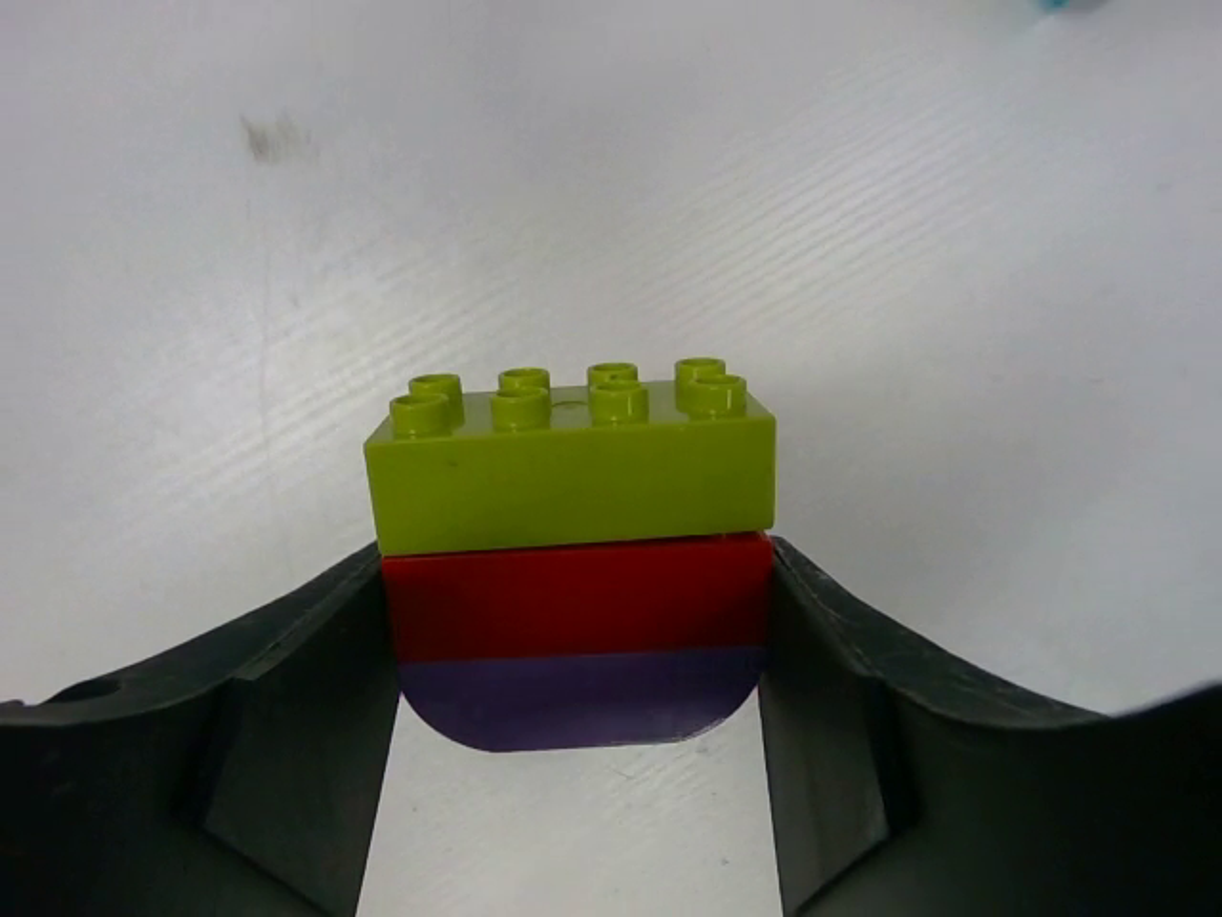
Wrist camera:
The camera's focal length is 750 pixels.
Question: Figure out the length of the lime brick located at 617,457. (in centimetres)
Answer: 6.2 centimetres or so.

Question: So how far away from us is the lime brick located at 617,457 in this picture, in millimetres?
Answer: The depth is 115 millimetres.

